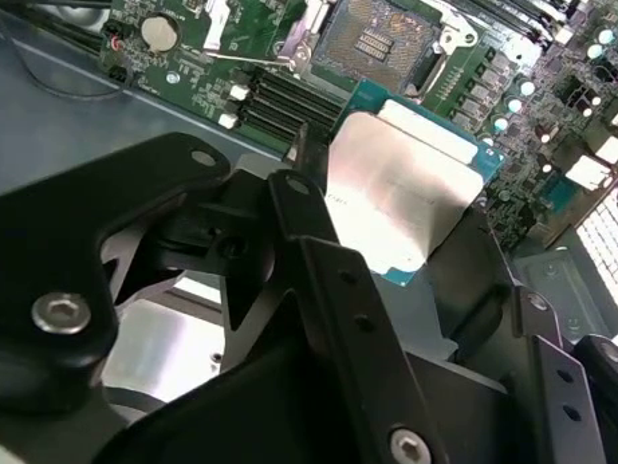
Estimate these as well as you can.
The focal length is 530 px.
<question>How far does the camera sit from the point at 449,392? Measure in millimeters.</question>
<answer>about 85 millimeters</answer>
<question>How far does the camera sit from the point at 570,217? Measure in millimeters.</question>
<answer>about 329 millimeters</answer>
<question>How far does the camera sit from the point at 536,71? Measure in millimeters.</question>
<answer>about 303 millimeters</answer>
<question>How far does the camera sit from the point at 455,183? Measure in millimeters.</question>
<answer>about 146 millimeters</answer>
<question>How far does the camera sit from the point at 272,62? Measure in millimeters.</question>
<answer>about 314 millimeters</answer>
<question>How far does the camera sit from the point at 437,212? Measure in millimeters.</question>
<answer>about 149 millimeters</answer>
